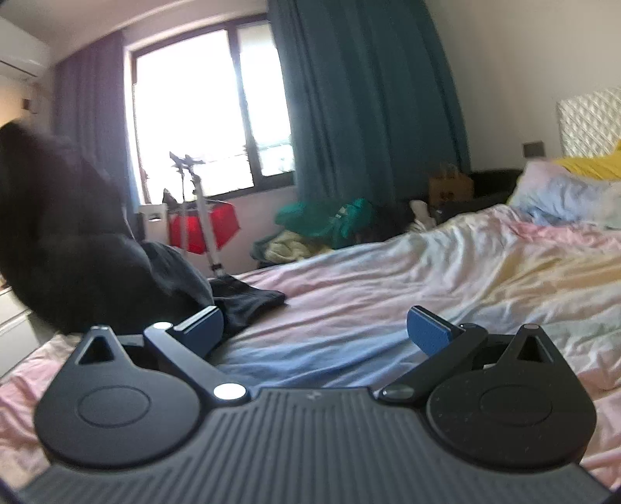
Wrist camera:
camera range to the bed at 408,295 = 0.51 m
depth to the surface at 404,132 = 1.85 m
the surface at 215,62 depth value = 1.84 m
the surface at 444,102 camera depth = 1.86 m
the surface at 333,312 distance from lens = 0.50 m
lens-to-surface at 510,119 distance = 1.40 m
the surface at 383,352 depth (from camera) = 0.35 m
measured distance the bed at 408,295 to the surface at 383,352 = 0.19 m
